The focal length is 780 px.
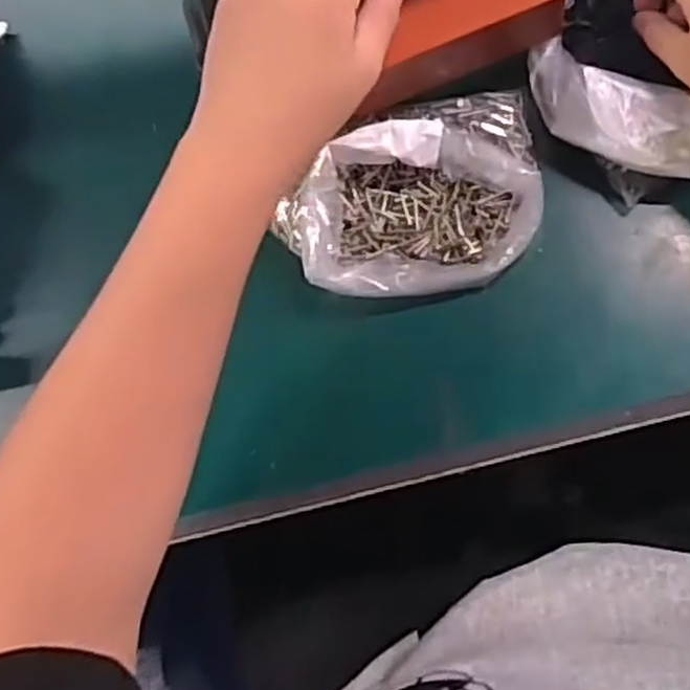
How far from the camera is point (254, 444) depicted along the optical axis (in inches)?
16.74

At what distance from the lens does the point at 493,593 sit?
0.40 m

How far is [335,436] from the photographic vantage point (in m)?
0.44

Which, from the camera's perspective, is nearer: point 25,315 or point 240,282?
point 240,282

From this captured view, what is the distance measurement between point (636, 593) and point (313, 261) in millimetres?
213

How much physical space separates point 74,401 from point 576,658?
0.22 m

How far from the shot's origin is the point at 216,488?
41.7cm

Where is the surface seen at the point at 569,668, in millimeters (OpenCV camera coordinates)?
(90, 122, 323)

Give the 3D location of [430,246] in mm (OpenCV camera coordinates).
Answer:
(46, -53, 410)

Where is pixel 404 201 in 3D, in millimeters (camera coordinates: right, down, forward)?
(33, -78, 416)

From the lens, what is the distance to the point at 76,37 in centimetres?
48.2

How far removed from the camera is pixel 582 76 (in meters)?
0.37

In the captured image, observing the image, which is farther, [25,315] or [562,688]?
[25,315]

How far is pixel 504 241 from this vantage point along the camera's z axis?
1.299ft

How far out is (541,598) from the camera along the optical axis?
1.265 feet

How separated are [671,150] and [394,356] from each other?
18.5 centimetres

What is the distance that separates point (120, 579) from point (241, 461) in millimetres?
92

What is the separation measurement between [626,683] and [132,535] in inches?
7.60

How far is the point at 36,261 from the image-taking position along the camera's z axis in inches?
18.14

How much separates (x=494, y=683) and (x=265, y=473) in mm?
154
